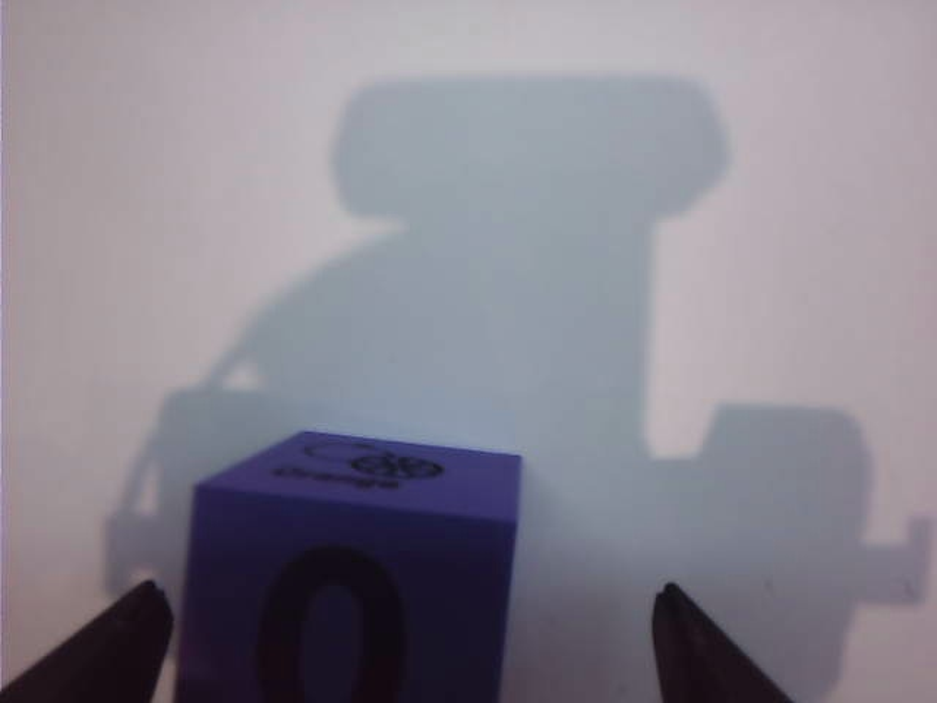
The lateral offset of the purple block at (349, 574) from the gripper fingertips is 0.011 m to the left.
